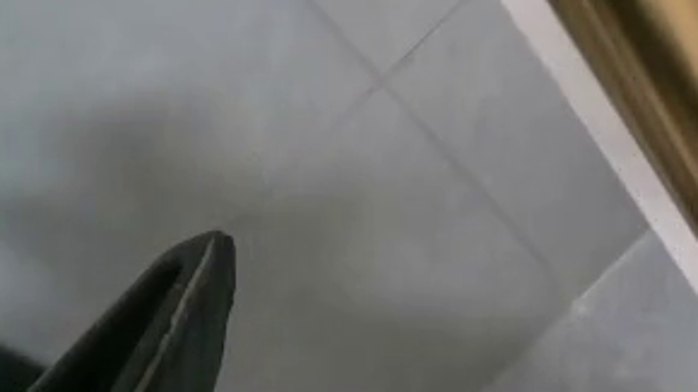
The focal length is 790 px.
Compared with the spot at pixel column 222, row 1, is the spot at pixel column 487, row 80 farther from the camera? True or false?
True.
distance from the spot at pixel column 131, row 208 to the spot at pixel column 636, row 318? Answer in meters.
0.540 meters.
How much distance separates the camera from the spot at pixel column 97, row 220? Answer in meters.
0.692 meters.
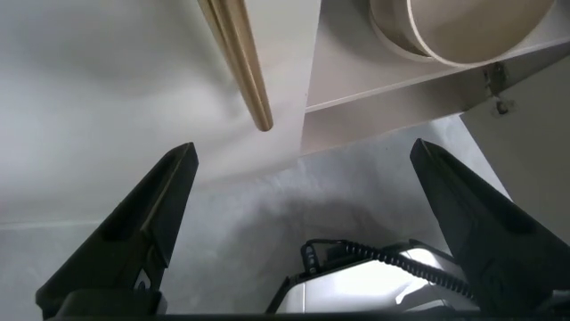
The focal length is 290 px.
Compared with the spot at pixel column 235, row 200, is the spot at pixel column 409, row 271 farther from the camera? True or false?
False.
distance from the spot at pixel column 311, row 158 to the spot at pixel column 378, row 267? Answer in meters.
0.343 meters.
How much distance separates the camera from the spot at pixel column 378, row 267? Answer in meters.
0.463 meters.
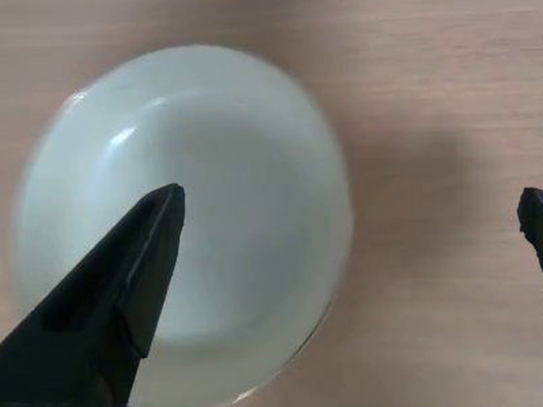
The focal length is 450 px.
Compared with the shallow bowl located at column 245, row 211, is the spot at pixel column 55, row 29 farther from the camera? True or false?
True.
distance from the spot at pixel column 27, row 106 to the spot at pixel column 108, row 91? Answer in meters.
0.071 meters.
How much distance separates the camera from the spot at pixel column 519, row 56? Answer in meters.
0.190 meters.
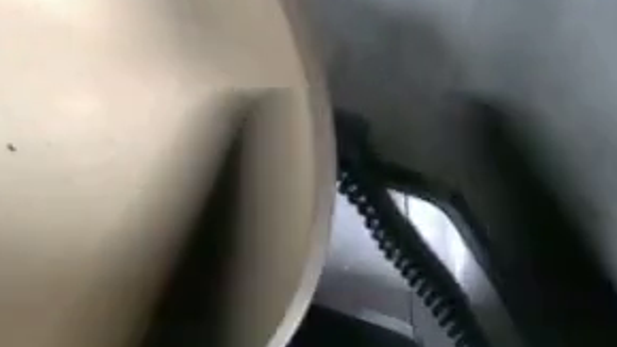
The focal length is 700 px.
Compared with the spot at pixel column 473, row 333, is the spot at pixel column 41, row 239 farther from the camera? True or false?
False.
distance from the spot at pixel column 473, row 333 to the spot at pixel column 20, row 220? Answer in meters.
0.366 meters.
How much distance separates the camera from the spot at pixel column 396, row 94? Answer in meters.
0.697 meters.
